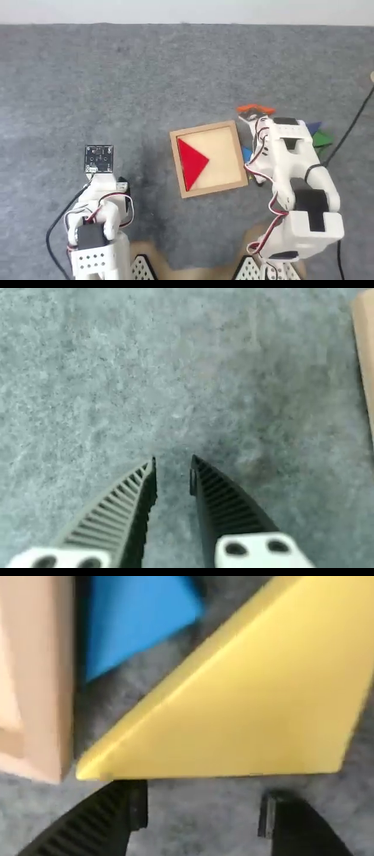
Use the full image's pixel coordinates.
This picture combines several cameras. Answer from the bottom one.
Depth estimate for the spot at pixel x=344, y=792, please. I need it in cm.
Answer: 12.7 cm.
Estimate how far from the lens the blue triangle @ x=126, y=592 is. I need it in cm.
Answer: 9.1 cm.
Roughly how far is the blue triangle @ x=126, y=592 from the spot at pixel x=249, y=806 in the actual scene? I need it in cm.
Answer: 8.1 cm.
